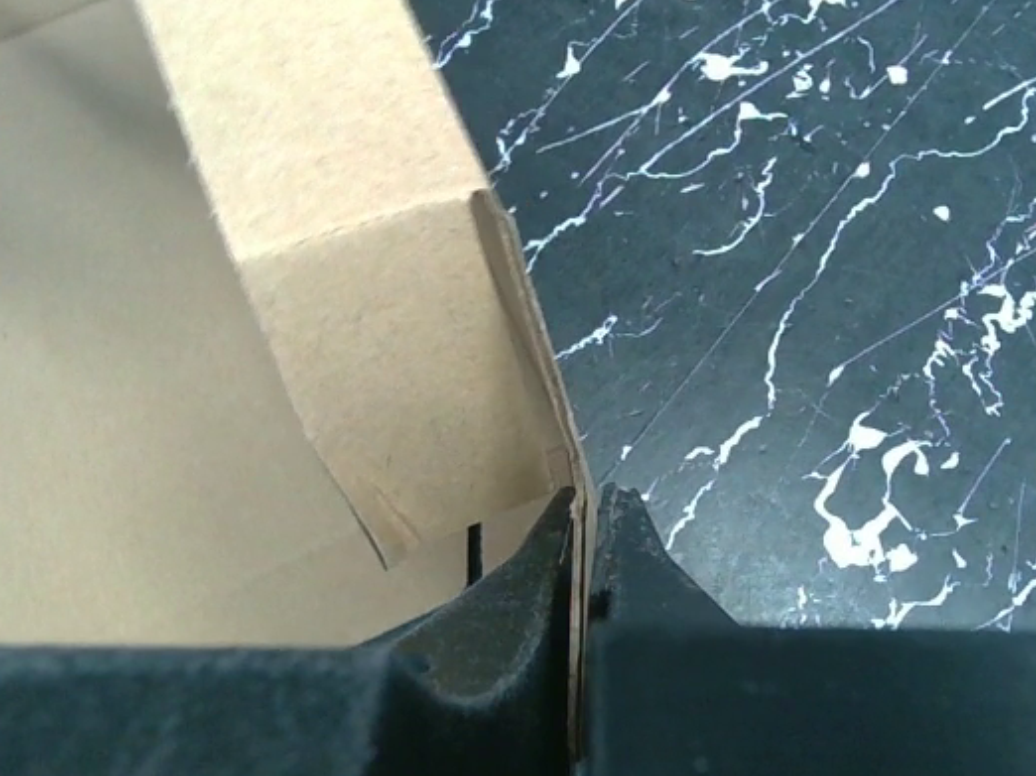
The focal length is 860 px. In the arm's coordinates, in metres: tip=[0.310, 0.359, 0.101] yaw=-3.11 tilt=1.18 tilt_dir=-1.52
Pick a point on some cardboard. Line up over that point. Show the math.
Cardboard: at (189, 378)
Spot straight below the gripper: (617, 568)
Error right in the image ≈ -0.121 m
Error up in the image ≈ 0.054 m
Image right, in the arm's axes = (cos(yaw), sin(yaw)) = (cos(-3.11), sin(-3.11)) = (-1.000, -0.032)
Image up, in the arm's axes = (-sin(yaw), cos(yaw)) = (0.032, -1.000)
Move = error right × image right + error up × image up = -0.121 × (-1.000, -0.032) + 0.054 × (0.032, -1.000) = (0.123, -0.050) m
Goal = tip + move = (0.310, 0.359) + (0.123, -0.050) = (0.433, 0.309) m
Length of the move = √(0.123² + (-0.050)²) = 0.133 m
Lined up already (within 0.02 m)? 0.133 ≥ 0.02, so no
